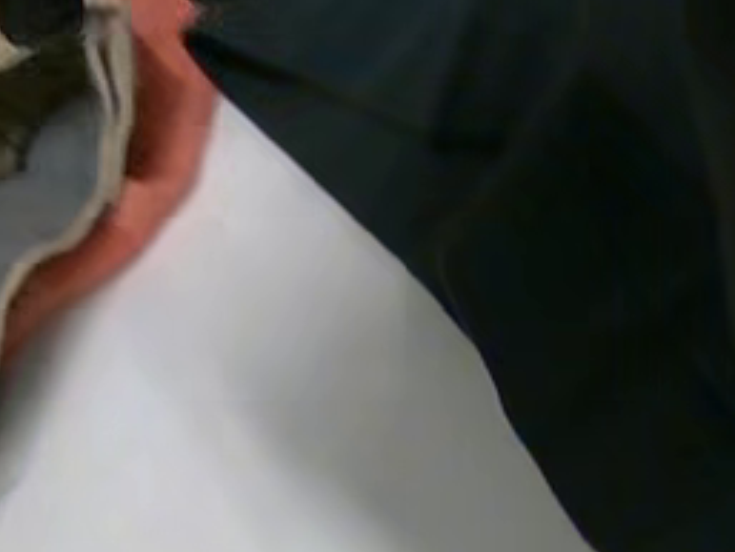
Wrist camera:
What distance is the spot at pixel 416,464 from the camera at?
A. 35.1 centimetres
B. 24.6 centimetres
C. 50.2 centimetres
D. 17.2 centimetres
B
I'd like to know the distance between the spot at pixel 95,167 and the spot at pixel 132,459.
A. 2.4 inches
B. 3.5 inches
B
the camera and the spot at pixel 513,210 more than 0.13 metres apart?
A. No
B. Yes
B
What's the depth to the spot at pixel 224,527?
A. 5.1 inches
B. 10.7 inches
B
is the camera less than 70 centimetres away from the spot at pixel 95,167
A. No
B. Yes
B
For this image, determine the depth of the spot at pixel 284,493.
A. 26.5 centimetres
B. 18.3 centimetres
A
